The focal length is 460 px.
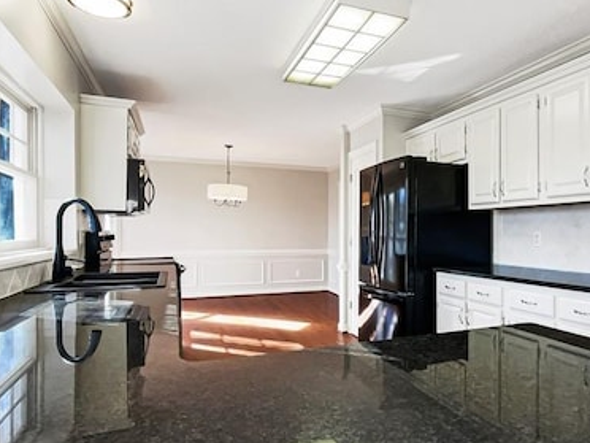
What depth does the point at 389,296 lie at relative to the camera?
3.49 meters

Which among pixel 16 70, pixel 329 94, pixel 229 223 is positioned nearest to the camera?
pixel 16 70

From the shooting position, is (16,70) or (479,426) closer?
(479,426)

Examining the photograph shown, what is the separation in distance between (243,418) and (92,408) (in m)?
0.21

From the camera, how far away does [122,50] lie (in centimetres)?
320

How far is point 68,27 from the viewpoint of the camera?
114 inches

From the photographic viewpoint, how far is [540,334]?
3.28 ft

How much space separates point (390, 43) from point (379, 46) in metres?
0.16

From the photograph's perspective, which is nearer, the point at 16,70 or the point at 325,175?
the point at 16,70

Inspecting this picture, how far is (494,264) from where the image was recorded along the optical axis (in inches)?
137

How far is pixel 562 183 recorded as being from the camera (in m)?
2.51

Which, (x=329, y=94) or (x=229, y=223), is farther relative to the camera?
(x=229, y=223)

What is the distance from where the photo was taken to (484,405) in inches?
23.9

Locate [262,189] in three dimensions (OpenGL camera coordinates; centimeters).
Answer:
(-51, 55, -819)

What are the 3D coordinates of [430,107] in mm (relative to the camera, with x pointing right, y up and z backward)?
(1298, 1079, -4191)

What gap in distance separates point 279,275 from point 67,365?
734cm

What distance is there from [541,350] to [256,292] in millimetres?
7300

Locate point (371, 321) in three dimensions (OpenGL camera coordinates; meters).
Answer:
(0.66, -0.84, -3.76)

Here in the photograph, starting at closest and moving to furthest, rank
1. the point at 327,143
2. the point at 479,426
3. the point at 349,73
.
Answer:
the point at 479,426
the point at 349,73
the point at 327,143

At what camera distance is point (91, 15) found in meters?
2.70

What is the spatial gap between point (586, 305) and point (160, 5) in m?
2.69

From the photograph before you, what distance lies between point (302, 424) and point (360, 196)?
3826mm

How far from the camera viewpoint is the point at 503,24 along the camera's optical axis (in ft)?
8.20
